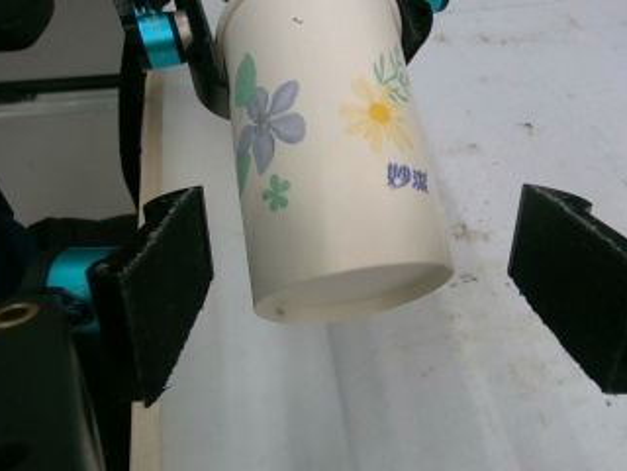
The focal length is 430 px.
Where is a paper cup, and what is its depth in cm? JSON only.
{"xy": [349, 256], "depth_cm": 9.6}
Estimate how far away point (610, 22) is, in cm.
40.2
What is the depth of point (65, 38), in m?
1.492
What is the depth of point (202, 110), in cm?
31.6
